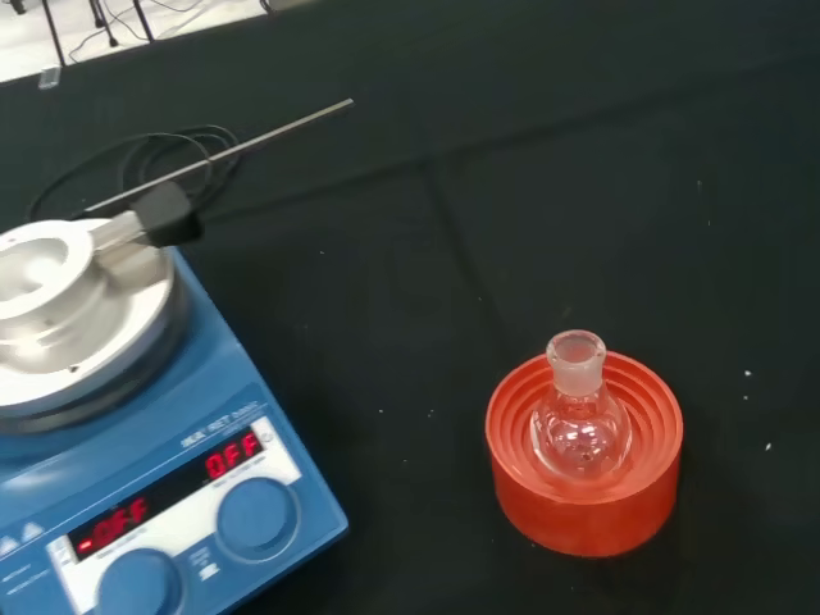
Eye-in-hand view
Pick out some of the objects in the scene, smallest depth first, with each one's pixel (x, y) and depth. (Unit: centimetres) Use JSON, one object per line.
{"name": "red flask stand", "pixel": [614, 514], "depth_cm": 36.0}
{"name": "blue hotplate stirrer", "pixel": [147, 467], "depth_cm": 40.4}

